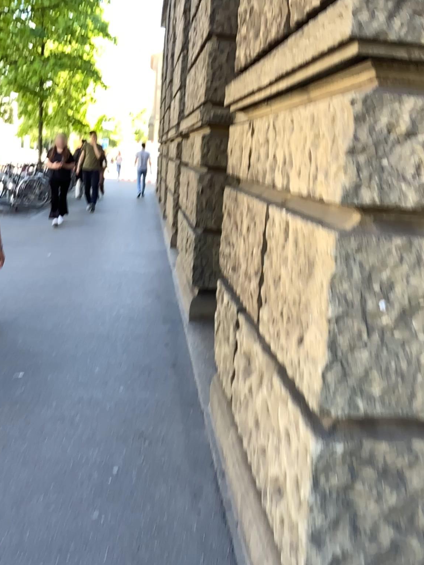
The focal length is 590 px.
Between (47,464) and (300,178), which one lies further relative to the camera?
(47,464)

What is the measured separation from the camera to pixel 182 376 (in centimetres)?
382

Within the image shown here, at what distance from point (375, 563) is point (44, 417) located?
6.62 feet

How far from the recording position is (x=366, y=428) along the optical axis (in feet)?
4.90

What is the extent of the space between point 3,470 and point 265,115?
1858 mm

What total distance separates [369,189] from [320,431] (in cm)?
62

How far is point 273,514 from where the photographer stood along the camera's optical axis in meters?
1.80

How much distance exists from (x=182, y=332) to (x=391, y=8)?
3.73 m

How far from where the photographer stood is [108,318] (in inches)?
195

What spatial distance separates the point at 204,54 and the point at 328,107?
12.4 ft

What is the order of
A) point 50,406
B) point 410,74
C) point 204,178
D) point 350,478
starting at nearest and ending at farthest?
point 410,74, point 350,478, point 50,406, point 204,178

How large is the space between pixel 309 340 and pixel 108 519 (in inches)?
49.8

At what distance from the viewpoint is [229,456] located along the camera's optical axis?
2.54 meters

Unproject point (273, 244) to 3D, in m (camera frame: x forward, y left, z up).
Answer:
(1.93, -0.20, 0.12)

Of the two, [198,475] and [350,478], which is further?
[198,475]

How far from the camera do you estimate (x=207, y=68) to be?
478 cm

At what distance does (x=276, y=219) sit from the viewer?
1915mm

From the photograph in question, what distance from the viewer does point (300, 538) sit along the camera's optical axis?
1.51 metres

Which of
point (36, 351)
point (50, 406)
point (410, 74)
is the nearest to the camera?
point (410, 74)

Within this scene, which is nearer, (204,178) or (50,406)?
(50,406)

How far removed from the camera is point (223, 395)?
9.39 ft

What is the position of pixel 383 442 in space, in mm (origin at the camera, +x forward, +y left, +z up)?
(1477, -426, -398)

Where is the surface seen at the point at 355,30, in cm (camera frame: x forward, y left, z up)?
(122, -30, 53)
